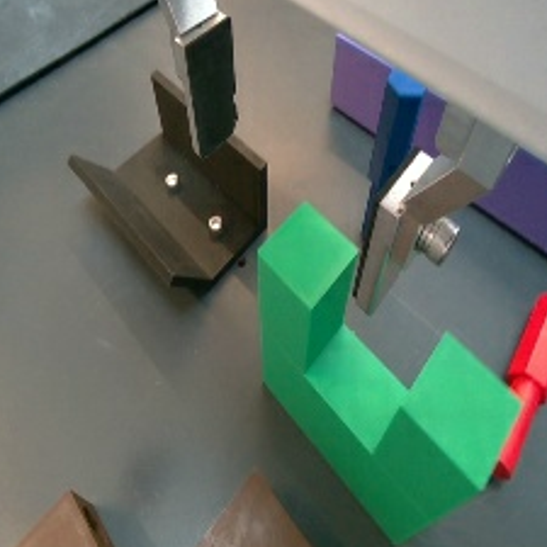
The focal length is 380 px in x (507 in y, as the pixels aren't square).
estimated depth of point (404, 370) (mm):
240
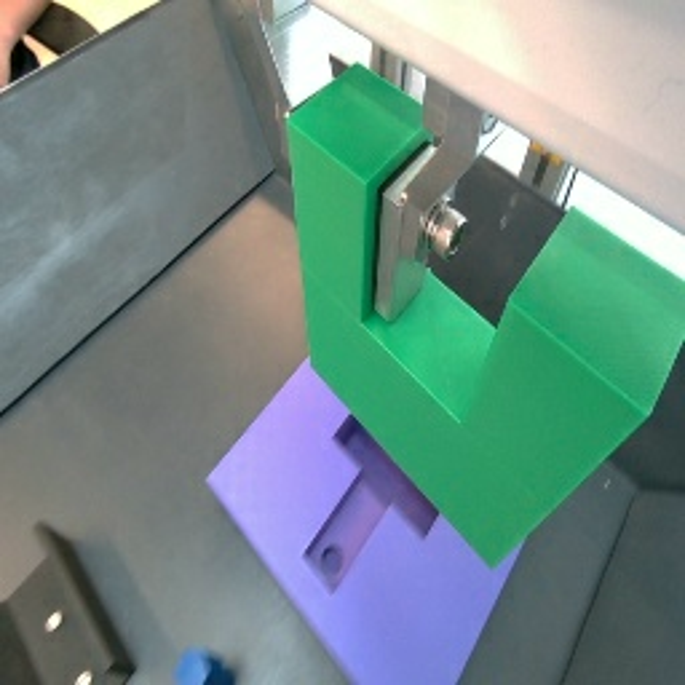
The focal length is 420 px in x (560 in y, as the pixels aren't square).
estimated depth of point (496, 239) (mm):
427
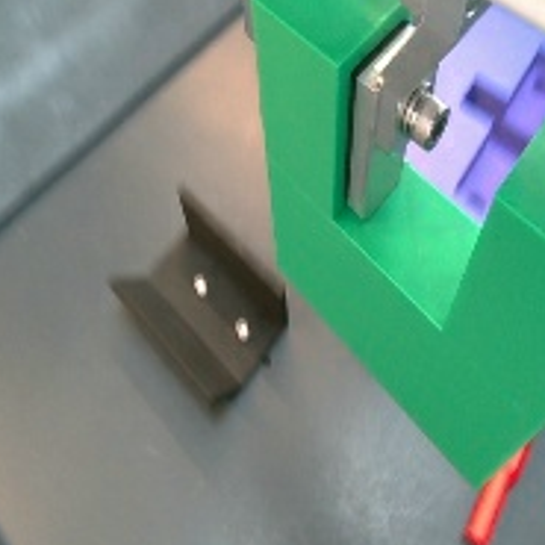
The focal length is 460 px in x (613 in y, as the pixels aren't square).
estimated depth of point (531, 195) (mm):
88
